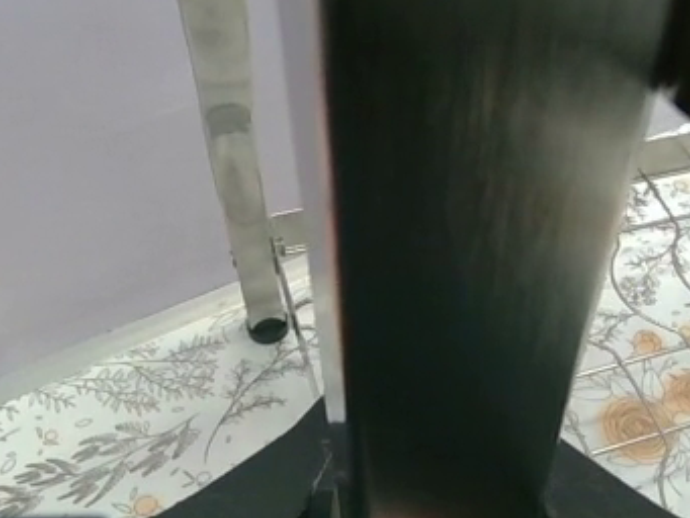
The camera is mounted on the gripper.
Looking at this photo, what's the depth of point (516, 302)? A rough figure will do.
~6 centimeters

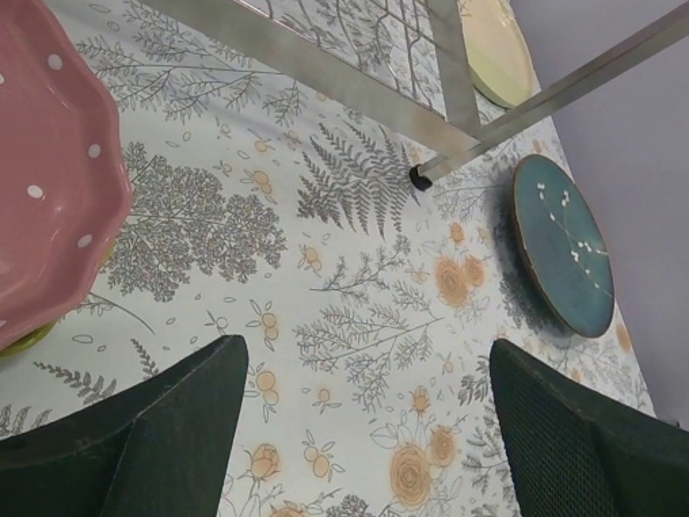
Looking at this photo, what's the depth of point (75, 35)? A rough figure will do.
~30 centimeters

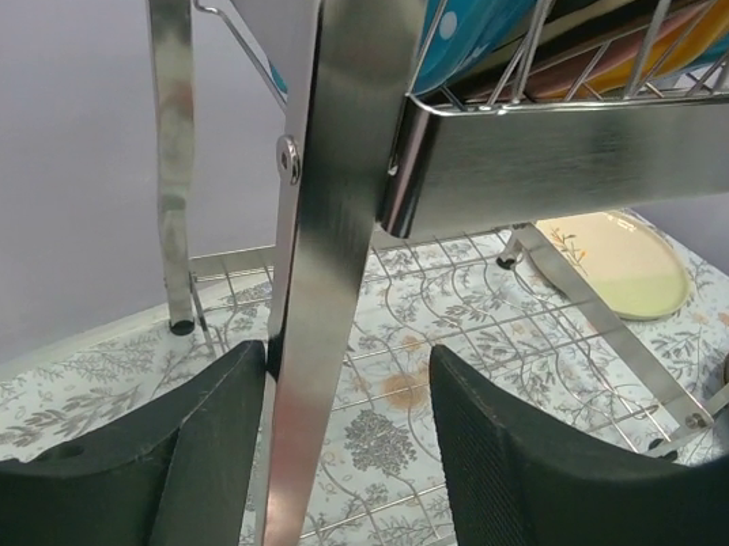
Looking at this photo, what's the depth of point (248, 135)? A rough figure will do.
~48 centimeters

